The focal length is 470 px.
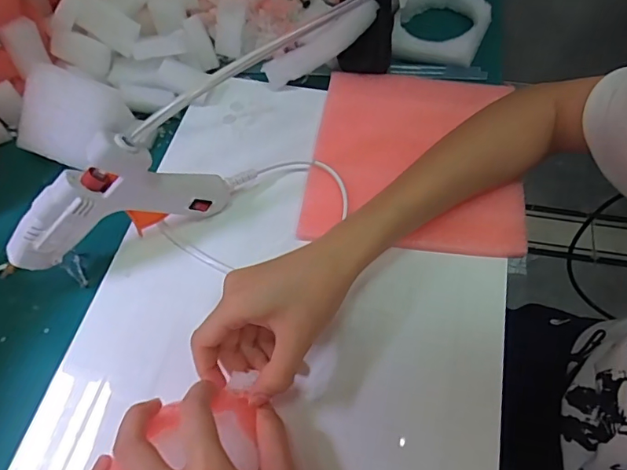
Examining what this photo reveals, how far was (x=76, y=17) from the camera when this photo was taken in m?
0.43

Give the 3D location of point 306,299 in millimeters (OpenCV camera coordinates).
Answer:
(-2, 37, 279)

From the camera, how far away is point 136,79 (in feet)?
1.44

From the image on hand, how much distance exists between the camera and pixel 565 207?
3.812 ft

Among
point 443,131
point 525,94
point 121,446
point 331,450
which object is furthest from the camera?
point 443,131

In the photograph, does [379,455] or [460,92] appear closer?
[379,455]

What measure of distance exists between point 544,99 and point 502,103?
0.102 feet

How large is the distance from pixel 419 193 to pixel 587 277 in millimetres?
1008

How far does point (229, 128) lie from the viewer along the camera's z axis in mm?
437

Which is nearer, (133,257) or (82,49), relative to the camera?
(133,257)

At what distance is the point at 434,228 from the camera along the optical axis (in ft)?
1.16

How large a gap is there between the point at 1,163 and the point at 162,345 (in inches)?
9.42

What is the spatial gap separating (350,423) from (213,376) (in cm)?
9.4

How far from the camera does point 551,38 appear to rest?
1174mm

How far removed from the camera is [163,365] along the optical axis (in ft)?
1.16

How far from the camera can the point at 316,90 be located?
448mm

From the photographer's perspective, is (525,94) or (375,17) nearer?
(525,94)

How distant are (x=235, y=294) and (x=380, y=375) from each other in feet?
0.39

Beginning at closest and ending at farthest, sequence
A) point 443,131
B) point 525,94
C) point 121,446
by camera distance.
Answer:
point 121,446
point 525,94
point 443,131

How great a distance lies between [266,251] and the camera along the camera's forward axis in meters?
0.38

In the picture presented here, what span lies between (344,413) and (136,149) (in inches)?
8.53

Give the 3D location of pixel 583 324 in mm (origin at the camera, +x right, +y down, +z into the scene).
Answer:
(316, 104, 516)

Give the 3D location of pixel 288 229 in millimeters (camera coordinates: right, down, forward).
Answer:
(-17, -5, 386)
